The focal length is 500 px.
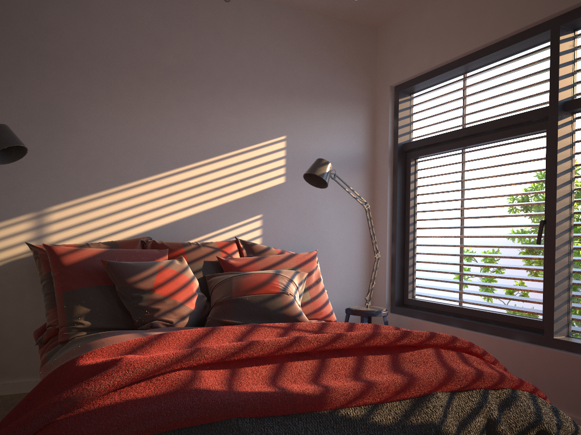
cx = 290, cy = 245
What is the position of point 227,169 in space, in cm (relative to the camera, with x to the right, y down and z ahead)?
(-48, -58, 385)

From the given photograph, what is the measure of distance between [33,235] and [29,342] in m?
0.70

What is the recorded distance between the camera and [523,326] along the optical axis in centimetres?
323

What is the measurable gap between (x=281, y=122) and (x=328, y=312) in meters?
1.65

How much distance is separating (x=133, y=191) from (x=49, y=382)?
1.91m

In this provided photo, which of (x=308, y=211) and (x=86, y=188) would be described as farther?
(x=308, y=211)

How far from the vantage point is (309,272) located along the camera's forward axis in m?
3.41

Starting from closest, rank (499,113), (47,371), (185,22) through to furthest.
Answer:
(47,371) → (499,113) → (185,22)

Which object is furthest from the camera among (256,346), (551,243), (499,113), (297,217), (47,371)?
(297,217)

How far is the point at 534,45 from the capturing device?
3.20m

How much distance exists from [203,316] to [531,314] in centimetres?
206

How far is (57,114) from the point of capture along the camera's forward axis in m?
3.32

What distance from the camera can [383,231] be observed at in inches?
170

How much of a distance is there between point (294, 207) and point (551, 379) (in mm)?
2196

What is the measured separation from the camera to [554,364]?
2869 mm

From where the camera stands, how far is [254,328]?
219 centimetres

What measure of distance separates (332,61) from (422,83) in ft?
2.56

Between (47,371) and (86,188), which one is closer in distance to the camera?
(47,371)

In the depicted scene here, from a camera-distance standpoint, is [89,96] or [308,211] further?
[308,211]

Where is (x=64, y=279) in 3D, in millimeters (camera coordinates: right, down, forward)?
(-1246, 190, 2770)

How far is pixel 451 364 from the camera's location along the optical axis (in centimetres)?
206

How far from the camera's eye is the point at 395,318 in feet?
13.7

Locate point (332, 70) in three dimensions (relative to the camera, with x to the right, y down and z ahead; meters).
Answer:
(0.36, -1.48, 4.24)
